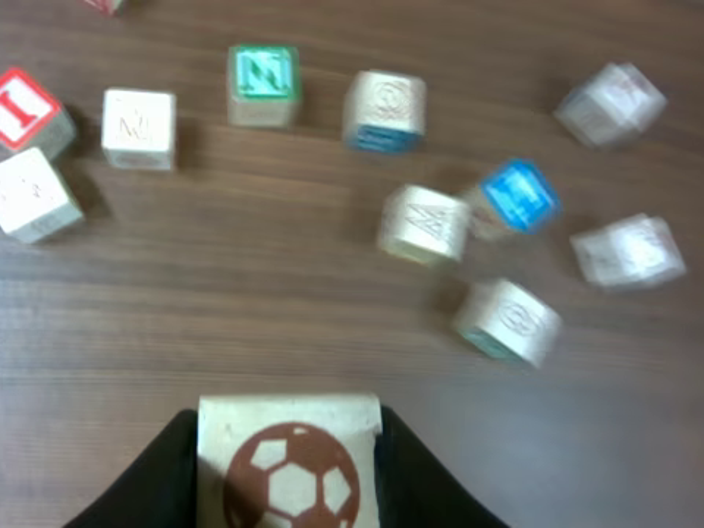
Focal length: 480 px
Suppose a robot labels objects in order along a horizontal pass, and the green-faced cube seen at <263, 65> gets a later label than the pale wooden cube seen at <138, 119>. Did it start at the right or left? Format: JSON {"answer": "left"}
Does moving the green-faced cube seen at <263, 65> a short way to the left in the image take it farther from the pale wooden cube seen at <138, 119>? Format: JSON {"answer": "no"}
